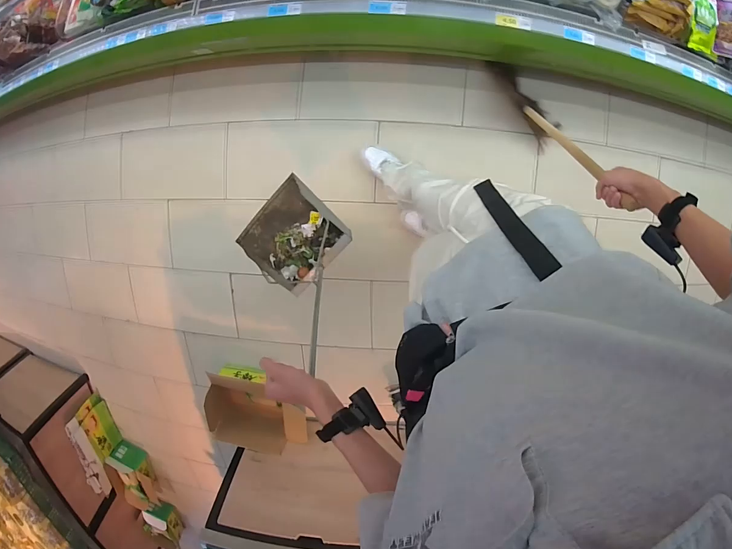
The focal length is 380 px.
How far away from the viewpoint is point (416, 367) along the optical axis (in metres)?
0.476

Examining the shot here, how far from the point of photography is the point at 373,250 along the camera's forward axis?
1.433m

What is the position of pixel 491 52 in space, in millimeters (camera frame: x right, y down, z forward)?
(389, -749, 1054)

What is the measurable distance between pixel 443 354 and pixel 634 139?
4.556 feet

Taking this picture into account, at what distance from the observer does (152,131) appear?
55.79 inches

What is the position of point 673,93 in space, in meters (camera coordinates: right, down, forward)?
(1.145, -0.702, 0.957)

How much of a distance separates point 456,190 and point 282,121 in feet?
3.104

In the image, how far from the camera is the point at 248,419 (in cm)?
154.2

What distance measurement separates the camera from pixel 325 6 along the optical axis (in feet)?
2.640

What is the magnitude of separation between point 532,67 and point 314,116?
823 millimetres

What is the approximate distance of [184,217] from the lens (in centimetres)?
147.8

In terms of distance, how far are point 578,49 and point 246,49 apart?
43.51 inches

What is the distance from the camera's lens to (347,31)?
100.6cm

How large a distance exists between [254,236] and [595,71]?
1.271 m

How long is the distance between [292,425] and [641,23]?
2015mm

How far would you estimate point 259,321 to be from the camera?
1.586 metres

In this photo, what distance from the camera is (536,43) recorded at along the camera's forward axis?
0.956 metres

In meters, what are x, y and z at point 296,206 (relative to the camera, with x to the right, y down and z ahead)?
(-0.206, -0.191, 1.066)
